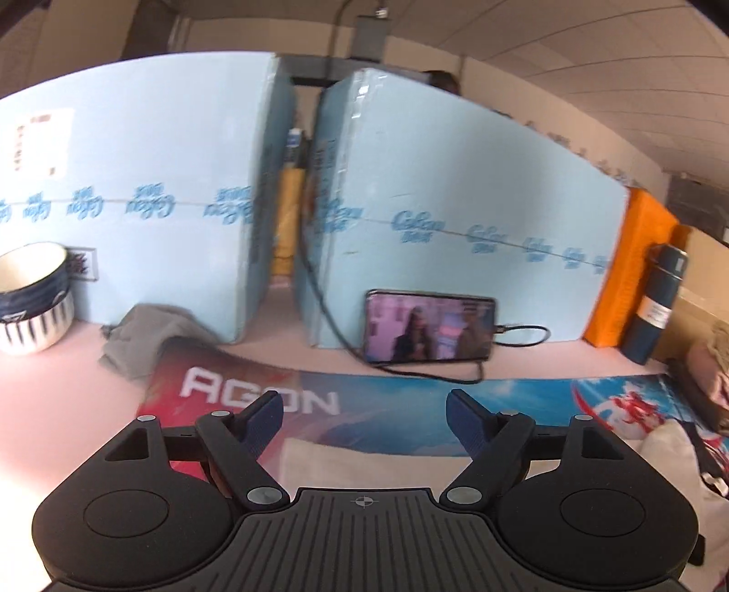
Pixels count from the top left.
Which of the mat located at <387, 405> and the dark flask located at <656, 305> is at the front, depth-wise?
the mat

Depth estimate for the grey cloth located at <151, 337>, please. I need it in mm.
259 millimetres

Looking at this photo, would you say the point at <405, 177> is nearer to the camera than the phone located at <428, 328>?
yep

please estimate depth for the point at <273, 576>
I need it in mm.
38 millimetres

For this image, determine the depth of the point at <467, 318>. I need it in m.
0.374 metres

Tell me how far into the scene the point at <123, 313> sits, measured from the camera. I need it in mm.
296 millimetres

